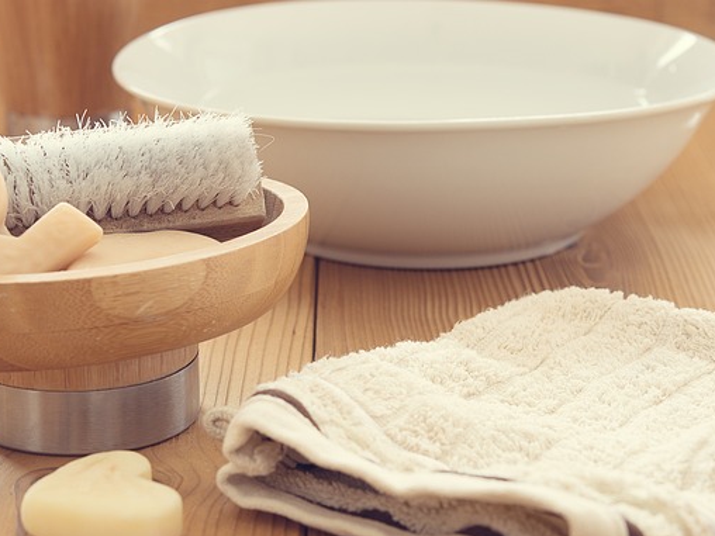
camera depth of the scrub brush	0.592m
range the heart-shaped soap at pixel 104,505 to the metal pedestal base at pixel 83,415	0.053m
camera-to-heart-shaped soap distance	0.530m
